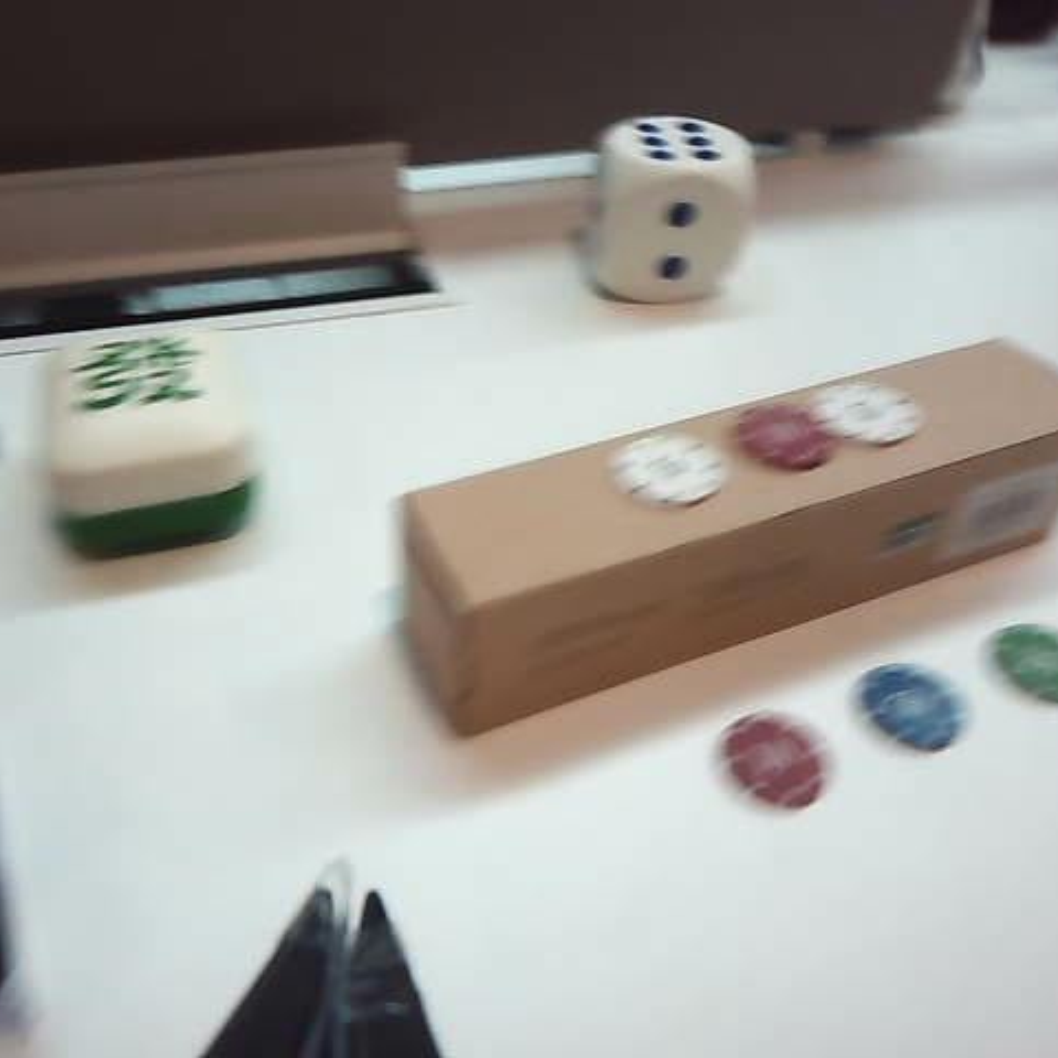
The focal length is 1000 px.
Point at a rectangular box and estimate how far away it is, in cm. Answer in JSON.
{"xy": [556, 589], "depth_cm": 33.3}
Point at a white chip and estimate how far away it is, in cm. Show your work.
Pixel: (664, 468)
Opposite edges: (611, 468), (724, 468)
Size in pixels = 724 - 611 = 113 px
True size ≈ 4.2 cm
Depth = focal length * true size / size in pixels = 1000 * 4.2 / 113 = 37.2 cm
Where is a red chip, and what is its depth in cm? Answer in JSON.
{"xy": [770, 754], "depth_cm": 36.2}
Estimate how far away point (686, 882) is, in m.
0.328
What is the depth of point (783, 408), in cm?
39.9
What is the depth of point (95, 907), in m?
0.319
